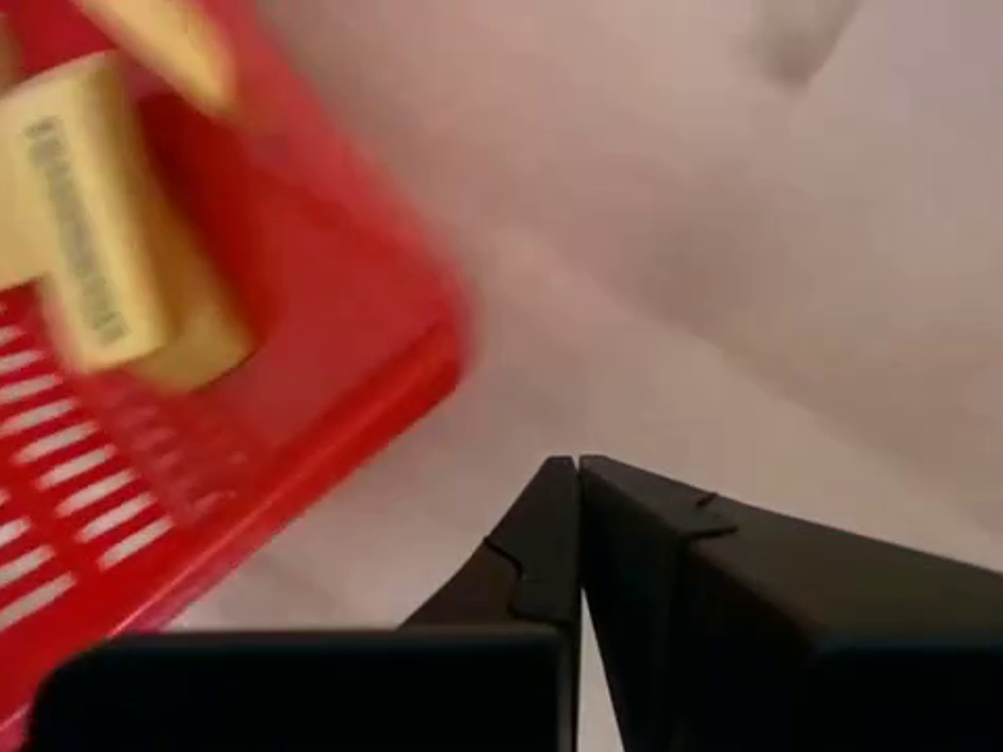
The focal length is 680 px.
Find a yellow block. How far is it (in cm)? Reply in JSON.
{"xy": [88, 191], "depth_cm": 12.7}
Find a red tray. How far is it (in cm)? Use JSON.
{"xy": [65, 498], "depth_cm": 14.8}
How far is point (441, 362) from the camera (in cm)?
13.5
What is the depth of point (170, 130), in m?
0.142
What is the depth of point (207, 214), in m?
0.144
